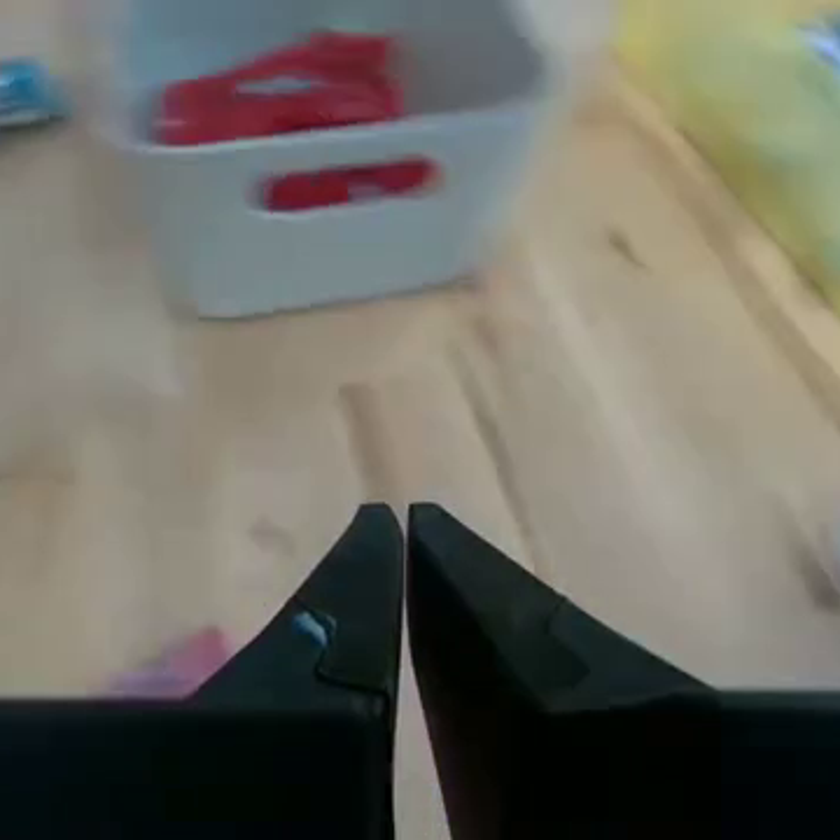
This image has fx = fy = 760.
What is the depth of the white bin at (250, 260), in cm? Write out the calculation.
Real size ≈ 11.9 cm
Opposite edges: (127, 158), (523, 158)
Apparent size = 523 - 127 = 396 px
Distance from the camera = focal length · real size / apparent size = 760 · 11.9 / 396 = 22.8 cm
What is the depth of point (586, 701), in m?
0.06
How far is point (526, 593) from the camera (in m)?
0.08
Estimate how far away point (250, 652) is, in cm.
6.5
